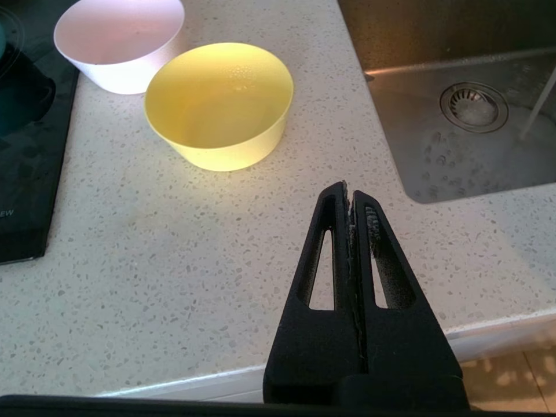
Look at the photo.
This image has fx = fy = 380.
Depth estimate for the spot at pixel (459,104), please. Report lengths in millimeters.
644 mm.
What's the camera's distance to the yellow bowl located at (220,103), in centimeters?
36 cm.
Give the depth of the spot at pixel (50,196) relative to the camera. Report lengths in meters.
0.33 m.
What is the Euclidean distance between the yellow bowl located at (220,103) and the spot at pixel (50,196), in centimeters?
16 cm.
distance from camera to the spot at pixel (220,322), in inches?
10 in.
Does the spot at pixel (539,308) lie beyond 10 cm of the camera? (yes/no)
Yes.
